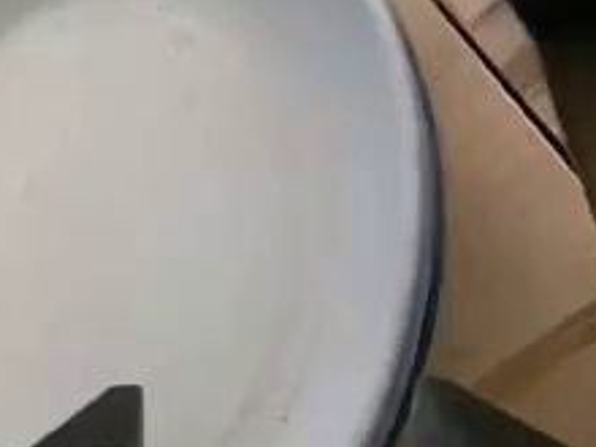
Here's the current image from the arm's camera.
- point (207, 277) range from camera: 19.5 cm.
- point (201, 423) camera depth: 18.6 cm.
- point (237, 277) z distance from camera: 19.1 cm.
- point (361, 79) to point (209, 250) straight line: 5.2 cm.
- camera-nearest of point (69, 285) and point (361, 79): Point (361, 79).
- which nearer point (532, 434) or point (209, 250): Point (532, 434).
